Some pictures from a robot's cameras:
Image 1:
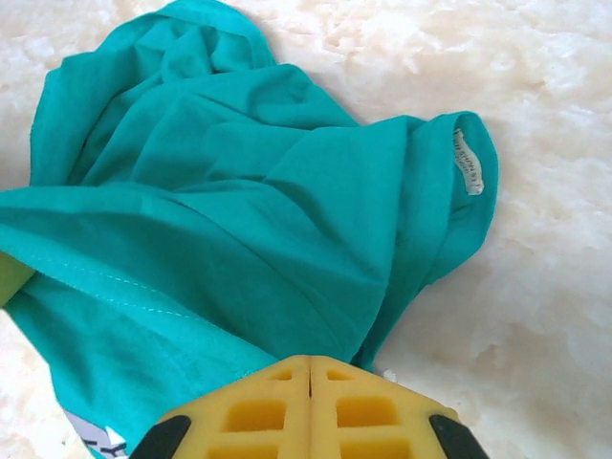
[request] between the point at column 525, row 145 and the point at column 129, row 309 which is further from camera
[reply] the point at column 525, row 145
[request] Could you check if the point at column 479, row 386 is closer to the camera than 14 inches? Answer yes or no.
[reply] yes
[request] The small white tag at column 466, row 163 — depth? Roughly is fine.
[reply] 9 inches
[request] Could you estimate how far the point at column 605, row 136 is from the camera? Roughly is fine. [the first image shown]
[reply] 9 inches
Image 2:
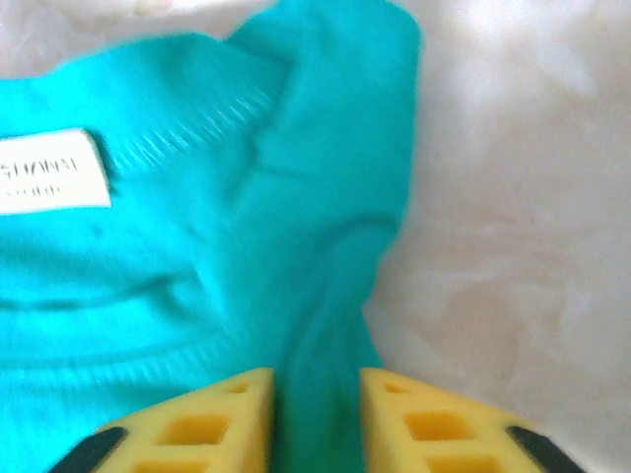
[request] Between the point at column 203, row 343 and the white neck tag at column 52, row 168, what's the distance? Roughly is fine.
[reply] 3 inches
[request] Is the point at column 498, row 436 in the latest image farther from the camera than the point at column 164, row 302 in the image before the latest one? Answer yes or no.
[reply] no
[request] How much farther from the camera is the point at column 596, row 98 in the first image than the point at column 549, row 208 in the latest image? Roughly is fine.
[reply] 6 inches
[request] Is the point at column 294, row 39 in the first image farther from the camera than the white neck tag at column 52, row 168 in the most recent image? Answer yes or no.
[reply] yes
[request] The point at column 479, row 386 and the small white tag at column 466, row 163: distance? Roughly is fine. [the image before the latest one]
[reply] 5 inches
